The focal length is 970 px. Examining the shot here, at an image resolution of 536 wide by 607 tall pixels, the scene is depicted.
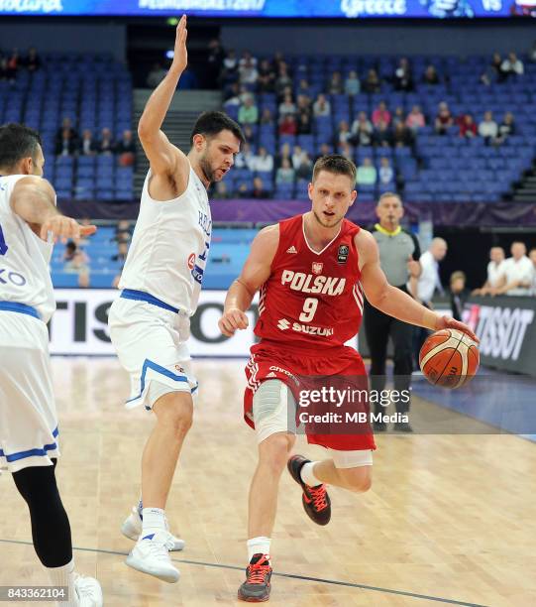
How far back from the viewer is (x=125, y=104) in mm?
23641

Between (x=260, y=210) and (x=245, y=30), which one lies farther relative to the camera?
(x=245, y=30)

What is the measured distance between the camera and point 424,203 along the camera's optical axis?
1852 cm

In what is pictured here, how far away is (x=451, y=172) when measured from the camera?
2094 centimetres

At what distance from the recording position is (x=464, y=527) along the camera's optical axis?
5.11 m

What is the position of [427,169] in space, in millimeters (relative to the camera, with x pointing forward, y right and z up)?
(21281, 3505, 2950)

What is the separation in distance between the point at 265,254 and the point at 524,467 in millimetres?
3241

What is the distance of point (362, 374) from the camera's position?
4.73 m

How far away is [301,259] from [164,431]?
1040 millimetres

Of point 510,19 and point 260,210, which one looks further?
point 510,19

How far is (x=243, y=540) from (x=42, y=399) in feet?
6.13

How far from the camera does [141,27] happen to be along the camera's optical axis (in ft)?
90.5

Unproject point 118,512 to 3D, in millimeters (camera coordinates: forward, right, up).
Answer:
(5348, -826, -1152)

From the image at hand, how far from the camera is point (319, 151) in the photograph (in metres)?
21.8

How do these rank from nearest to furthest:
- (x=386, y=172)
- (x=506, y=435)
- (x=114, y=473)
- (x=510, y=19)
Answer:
(x=114, y=473), (x=506, y=435), (x=386, y=172), (x=510, y=19)

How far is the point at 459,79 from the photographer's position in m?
24.8

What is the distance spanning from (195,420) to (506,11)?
18944 millimetres

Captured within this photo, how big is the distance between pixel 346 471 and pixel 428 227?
1438 cm

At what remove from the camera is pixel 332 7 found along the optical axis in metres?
24.8

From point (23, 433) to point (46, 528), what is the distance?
331 millimetres

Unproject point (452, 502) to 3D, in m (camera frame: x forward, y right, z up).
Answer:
(5.71, 1.09, -1.17)

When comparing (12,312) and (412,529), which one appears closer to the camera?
(12,312)

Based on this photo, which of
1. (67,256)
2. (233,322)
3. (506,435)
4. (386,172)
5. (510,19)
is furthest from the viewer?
(510,19)
